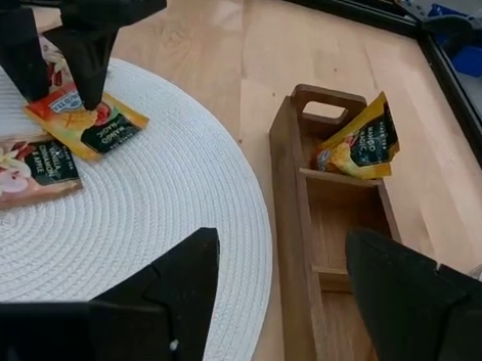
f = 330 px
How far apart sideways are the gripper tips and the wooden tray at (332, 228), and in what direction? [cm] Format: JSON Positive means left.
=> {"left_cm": -5.7}
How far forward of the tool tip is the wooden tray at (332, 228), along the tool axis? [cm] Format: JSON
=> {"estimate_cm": 15.1}
